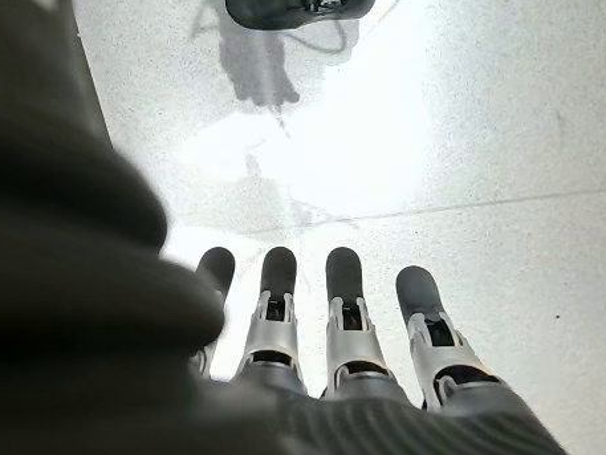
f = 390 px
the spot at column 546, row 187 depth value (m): 0.54
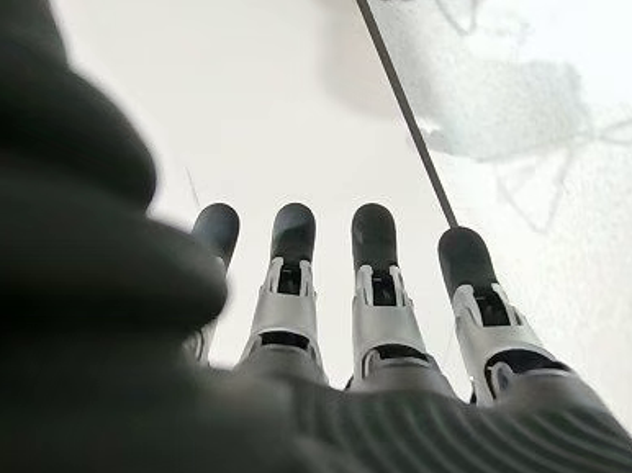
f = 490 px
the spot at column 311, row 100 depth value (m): 0.39
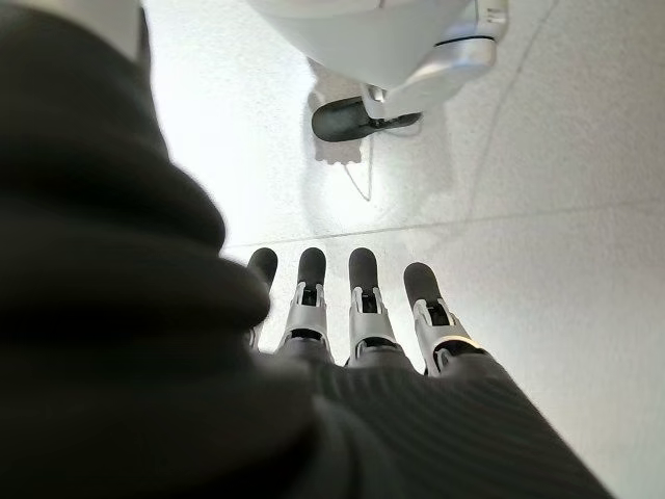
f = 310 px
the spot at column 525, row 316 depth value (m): 0.57
